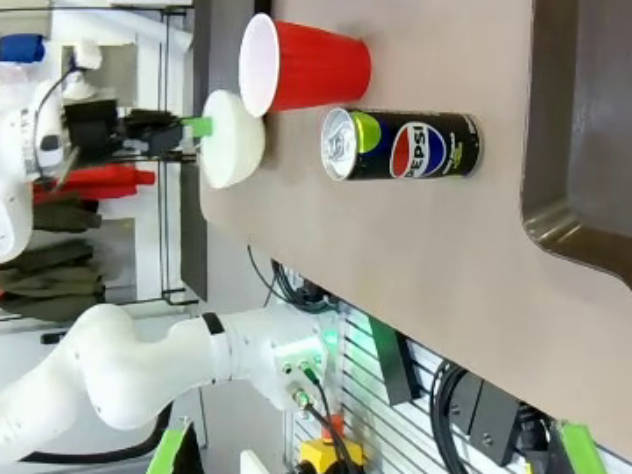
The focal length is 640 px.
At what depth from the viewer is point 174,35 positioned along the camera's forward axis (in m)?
4.626

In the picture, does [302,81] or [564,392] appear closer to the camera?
[564,392]

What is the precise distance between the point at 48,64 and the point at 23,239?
4124 millimetres

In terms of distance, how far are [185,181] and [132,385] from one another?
4041 millimetres

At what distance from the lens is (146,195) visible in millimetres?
4736

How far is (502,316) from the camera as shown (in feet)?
1.531

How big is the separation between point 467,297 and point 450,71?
0.612 ft

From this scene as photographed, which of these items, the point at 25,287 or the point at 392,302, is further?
the point at 25,287

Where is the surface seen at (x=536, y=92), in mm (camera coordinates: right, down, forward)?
(141, -95, 387)

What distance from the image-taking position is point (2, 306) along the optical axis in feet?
13.302

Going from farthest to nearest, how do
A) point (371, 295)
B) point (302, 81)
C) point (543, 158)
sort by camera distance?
point (371, 295) → point (302, 81) → point (543, 158)

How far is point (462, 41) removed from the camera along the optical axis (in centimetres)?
48.3

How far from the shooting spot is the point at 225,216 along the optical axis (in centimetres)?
105.6

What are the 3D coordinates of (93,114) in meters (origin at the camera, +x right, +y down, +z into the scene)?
(-0.251, -0.138, 0.681)

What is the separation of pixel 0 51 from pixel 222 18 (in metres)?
3.771

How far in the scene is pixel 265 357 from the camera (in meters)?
1.017

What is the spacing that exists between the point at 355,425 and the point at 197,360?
0.274m

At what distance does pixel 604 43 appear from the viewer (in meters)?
0.358

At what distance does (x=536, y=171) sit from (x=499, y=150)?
64 mm

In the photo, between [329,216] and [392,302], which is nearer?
[392,302]

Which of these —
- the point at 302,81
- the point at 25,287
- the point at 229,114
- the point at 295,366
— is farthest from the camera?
the point at 25,287

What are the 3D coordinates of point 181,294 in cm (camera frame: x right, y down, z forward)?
(-106.5, 44.4, 495.3)

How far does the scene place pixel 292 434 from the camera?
121.3 cm
